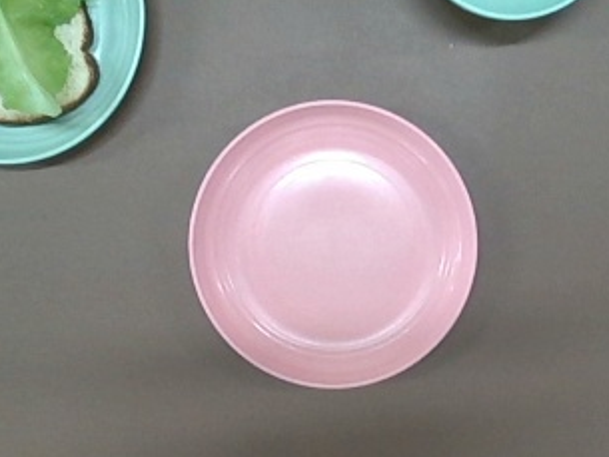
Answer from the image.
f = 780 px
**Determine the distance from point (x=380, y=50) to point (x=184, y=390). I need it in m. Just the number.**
0.282

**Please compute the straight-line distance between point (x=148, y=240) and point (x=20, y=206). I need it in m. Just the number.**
0.095

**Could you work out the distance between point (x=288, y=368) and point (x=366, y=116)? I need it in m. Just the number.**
0.182

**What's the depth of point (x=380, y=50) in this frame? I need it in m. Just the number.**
0.550

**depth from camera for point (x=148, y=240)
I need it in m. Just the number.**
0.566

